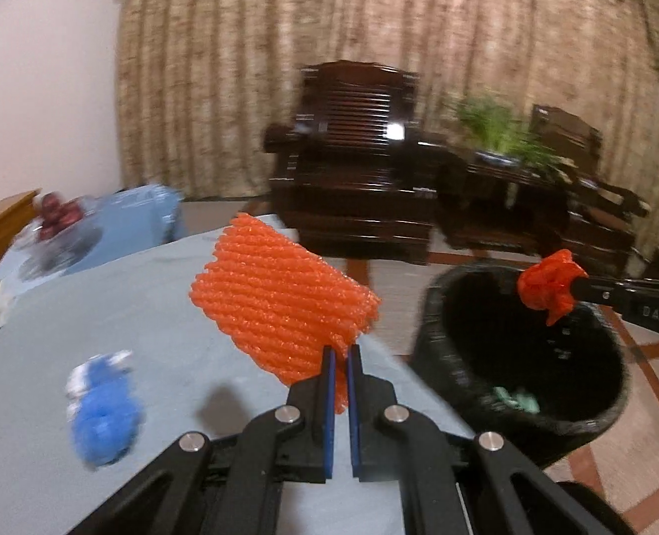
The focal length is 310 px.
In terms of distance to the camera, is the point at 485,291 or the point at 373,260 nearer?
the point at 485,291

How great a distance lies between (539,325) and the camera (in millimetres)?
441

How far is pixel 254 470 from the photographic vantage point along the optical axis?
0.179ft

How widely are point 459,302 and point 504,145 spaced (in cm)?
146.7

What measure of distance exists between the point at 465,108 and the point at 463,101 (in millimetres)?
60

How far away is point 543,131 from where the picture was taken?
1627mm

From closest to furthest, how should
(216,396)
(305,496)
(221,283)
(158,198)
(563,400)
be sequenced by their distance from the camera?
(221,283) < (305,496) < (216,396) < (563,400) < (158,198)

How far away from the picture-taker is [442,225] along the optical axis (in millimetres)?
1789

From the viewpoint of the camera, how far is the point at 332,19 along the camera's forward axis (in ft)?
4.937

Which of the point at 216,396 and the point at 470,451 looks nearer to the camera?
the point at 470,451

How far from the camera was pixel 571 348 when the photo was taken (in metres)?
0.385

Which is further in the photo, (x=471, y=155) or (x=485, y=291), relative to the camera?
(x=471, y=155)

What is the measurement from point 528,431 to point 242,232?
30.3 cm

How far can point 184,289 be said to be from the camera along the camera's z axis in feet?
1.385

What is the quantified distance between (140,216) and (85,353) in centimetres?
50.4

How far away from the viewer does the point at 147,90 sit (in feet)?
5.806

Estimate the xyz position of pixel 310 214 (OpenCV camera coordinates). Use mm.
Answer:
(-90, -245, 1405)

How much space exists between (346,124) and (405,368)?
68.39 inches

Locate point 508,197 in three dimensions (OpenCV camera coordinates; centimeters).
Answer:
(135.2, -55.0, 200.3)

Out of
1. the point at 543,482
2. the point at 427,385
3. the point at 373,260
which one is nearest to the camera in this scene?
the point at 543,482

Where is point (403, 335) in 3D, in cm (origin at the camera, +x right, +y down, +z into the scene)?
(26.8, 24.4, 106.5)

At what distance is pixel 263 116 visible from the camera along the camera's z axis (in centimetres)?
195.9

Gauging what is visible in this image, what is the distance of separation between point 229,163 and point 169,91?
786mm
